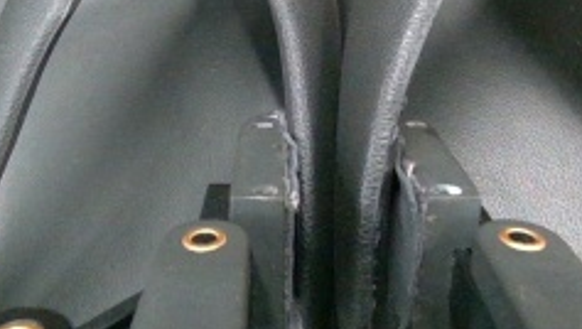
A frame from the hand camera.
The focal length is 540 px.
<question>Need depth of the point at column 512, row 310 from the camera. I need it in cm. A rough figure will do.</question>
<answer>around 6 centimeters</answer>
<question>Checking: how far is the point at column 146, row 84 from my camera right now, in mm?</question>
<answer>around 170 millimeters</answer>
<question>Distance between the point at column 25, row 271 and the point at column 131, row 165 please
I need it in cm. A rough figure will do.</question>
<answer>around 4 centimeters</answer>
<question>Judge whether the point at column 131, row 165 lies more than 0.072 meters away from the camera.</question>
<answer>yes</answer>
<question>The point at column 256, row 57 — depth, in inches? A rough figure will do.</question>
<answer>around 6 inches</answer>
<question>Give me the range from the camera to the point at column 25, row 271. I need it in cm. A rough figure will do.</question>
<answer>around 15 centimeters</answer>
